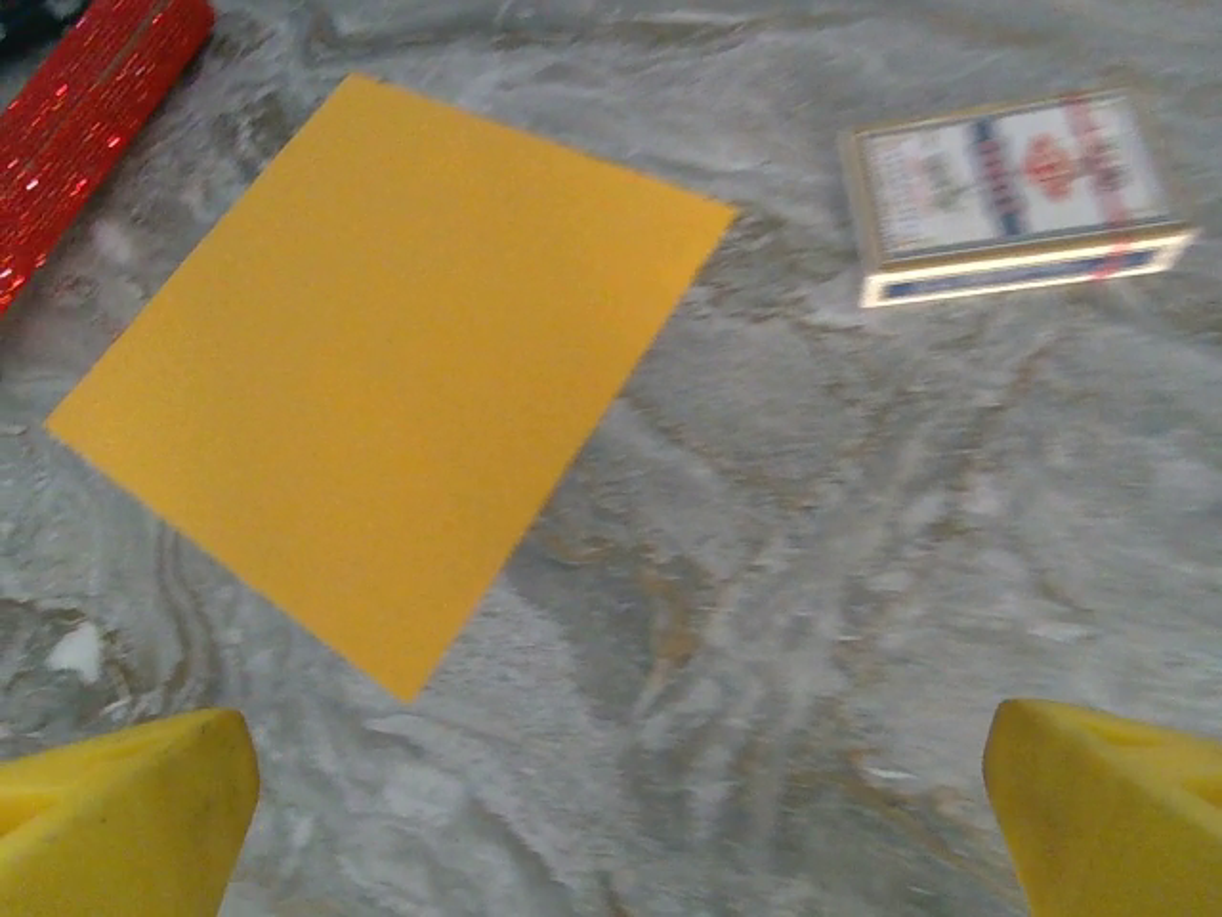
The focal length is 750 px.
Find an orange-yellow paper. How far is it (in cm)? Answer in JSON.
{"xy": [354, 396], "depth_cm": 26.4}
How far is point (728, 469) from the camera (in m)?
0.227
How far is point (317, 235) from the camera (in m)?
0.298
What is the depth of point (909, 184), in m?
0.233
